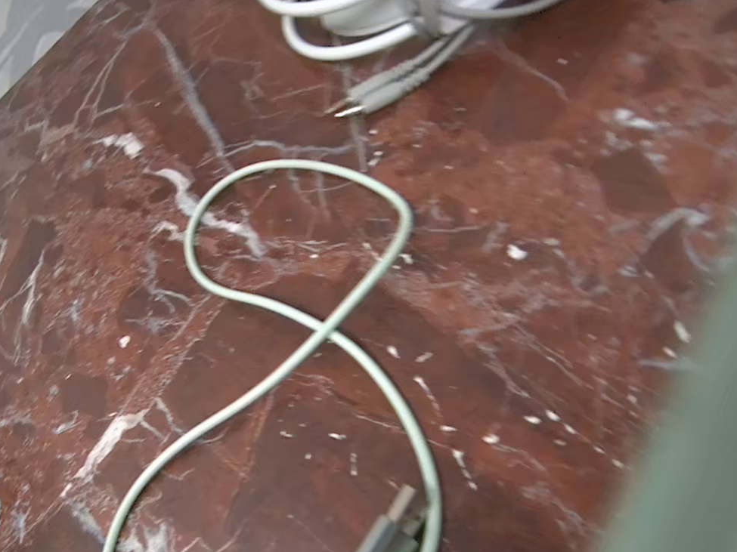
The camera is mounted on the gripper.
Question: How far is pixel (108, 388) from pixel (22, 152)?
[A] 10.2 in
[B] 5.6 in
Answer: [A]

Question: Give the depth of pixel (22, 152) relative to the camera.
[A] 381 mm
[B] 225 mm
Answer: [A]

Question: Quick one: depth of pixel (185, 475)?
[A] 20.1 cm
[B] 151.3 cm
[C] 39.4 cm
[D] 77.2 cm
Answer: [A]

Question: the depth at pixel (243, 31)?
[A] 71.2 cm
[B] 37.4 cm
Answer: [B]

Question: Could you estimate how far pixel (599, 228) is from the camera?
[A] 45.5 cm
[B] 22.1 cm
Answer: [B]

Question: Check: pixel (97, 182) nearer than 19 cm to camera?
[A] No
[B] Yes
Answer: [A]

